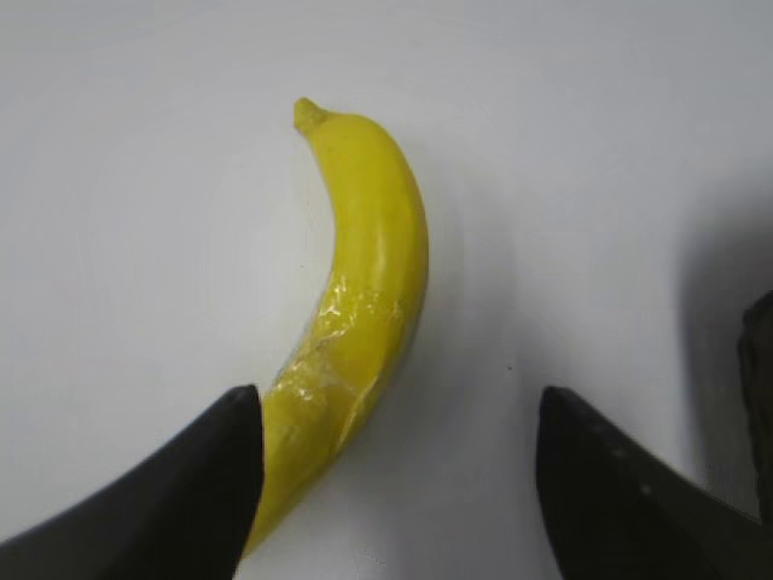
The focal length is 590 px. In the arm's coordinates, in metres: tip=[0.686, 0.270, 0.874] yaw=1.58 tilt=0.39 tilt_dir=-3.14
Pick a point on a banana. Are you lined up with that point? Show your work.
Banana: at (355, 301)
Where the gripper would land: (396, 364)
Error right in the image ≈ -0.015 m
Error up in the image ≈ 0.025 m
Image right, in the arm's axes = (cos(yaw), sin(yaw)) = (cos(1.58), sin(1.58)) = (-0.009, 1.000)
Image up, in the arm's axes = (-sin(yaw), cos(yaw)) = (-1.000, -0.009)
Move = error right · image right + error up · image up = -0.015 · (-0.009, 1.000) + 0.025 · (-1.000, -0.009) = (-0.025, -0.015) m
Target = tip + move = (0.686, 0.270) + (-0.025, -0.015) = (0.661, 0.255) m
Length of the move = √((-0.025)² + (-0.015)²) = 0.029 m
Lined up (within 0.02 m)? 0.029 ≥ 0.02, so no
